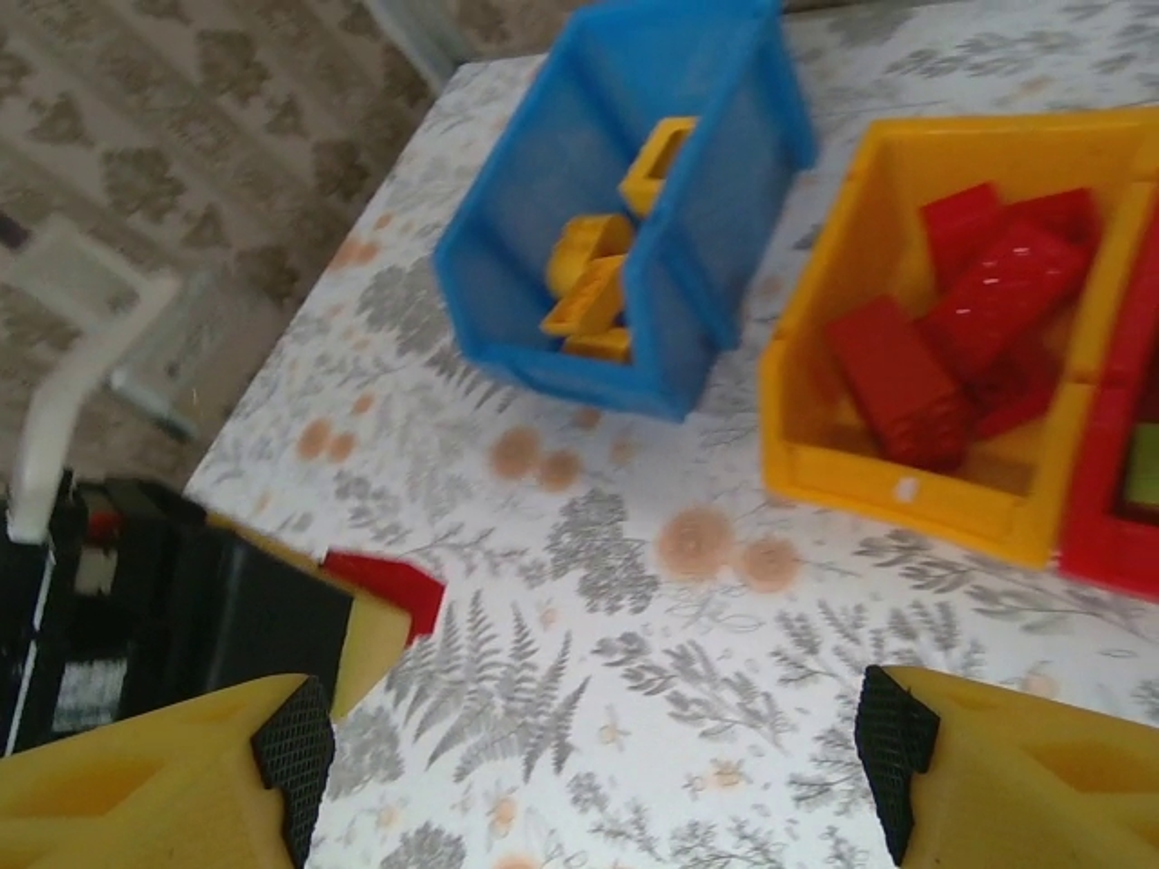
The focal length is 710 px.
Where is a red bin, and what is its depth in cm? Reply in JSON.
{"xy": [1105, 545], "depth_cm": 24.6}
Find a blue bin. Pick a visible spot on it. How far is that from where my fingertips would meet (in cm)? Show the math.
Where the fingertips would meet: at (593, 703), depth ≈ 9.3 cm
Blue bin: at (545, 200), depth ≈ 46.1 cm
Forward = object depth - fingertip depth = 46.1 - 9.3 = 36.8 cm
Right of the fingertips ≈ -2.7 cm
Down from the fingertips ≈ -18.8 cm
Straight-line distance = sqrt(forward^2 + right^2 + down^2) = sqrt(36.8^2 + (-2.7)^2 + (-18.8)^2) = 41.4 cm
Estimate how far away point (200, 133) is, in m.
0.654
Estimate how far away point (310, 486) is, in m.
0.563
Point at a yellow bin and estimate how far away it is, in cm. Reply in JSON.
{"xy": [906, 498], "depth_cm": 29.2}
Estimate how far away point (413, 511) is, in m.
0.490
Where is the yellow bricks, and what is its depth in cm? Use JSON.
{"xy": [589, 283], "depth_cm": 44.2}
